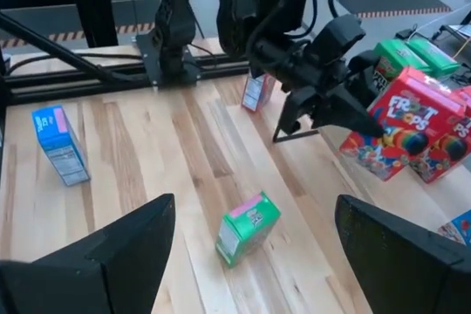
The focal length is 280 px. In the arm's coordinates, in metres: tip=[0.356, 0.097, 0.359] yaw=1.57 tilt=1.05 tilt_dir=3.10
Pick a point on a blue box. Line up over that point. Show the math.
Blue box: at (60, 145)
Where the gripper would land: below the image
Gap right in the image: about -0.254 m
Gap up in the image: about 0.229 m
Image right, in the arm's axes = (cos(yaw), sin(yaw)) = (cos(1.57), sin(1.57)) = (0.001, 1.000)
Image up, in the arm's axes = (-sin(yaw), cos(yaw)) = (-1.000, 0.001)
Move = gap right * image right + gap up * image up = -0.254 * (0.001, 1.000) + 0.229 * (-1.000, 0.001) = (-0.229, -0.254) m
New position = tip + move = (0.356, 0.097) + (-0.229, -0.254) = (0.127, -0.157) m
Length of the move = sqrt((-0.229)^2 + (-0.254)^2) = 0.342 m
Lined up before the move (within 0.02 m)? 0.342 >= 0.02, so no
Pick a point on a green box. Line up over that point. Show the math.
Green box: at (247, 228)
Where the gripper would land: below the image
Gap right in the image: about 0.027 m
Gap up in the image: about 0.109 m
Image right, in the arm's axes = (cos(yaw), sin(yaw)) = (cos(1.57), sin(1.57)) = (0.001, 1.000)
Image up, in the arm's axes = (-sin(yaw), cos(yaw)) = (-1.000, 0.001)
Move = gap right * image right + gap up * image up = 0.027 * (0.001, 1.000) + 0.109 * (-1.000, 0.001) = (-0.109, 0.027) m
New position = tip + move = (0.356, 0.097) + (-0.109, 0.027) = (0.247, 0.124) m
Length of the move = sqrt((-0.109)^2 + 0.027^2) = 0.112 m
Lined up before the move (within 0.02 m)? 0.112 >= 0.02, so no
